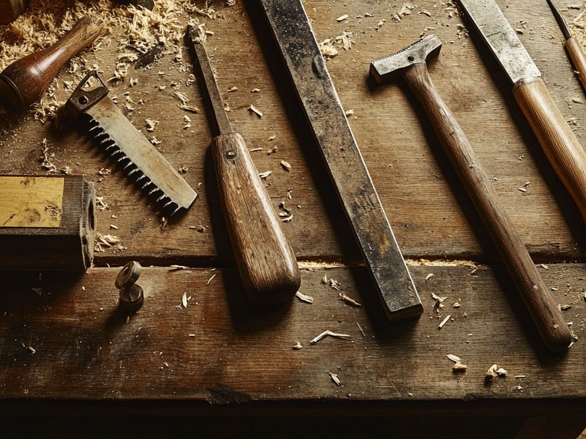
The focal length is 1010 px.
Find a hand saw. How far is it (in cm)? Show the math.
Pixel: (129, 145)
Edges: (76, 88), (184, 208)
Size in pixels = sqrt((184 - 76)**2 + (208 - 88)**2) = 161 px
Real size ~ 15.4 cm
Depth = focal length * real size / size in pixels = 1010 * 15.4 / 161 = 96.6 cm
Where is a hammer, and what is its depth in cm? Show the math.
Pixel: (477, 185)
Edges: (403, 49), (564, 349)
Size in pixels = sqrt((564 - 403)**2 + (349 - 49)**2) = 340 px
Real size ~ 31.7 cm
Depth = focal length * real size / size in pixels = 1010 * 31.7 / 340 = 94.2 cm
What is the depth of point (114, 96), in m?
1.003
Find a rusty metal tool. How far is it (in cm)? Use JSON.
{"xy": [312, 86], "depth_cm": 98.5}
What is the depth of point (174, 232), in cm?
94.1
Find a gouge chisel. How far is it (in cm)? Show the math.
Pixel: (245, 202)
Edges: (190, 26), (277, 301)
Size in pixels = sqrt((277 - 190)**2 + (301 - 26)**2) = 288 px
Real size ~ 25.9 cm
Depth = focal length * real size / size in pixels = 1010 * 25.9 / 288 = 90.8 cm
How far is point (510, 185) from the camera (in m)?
0.966
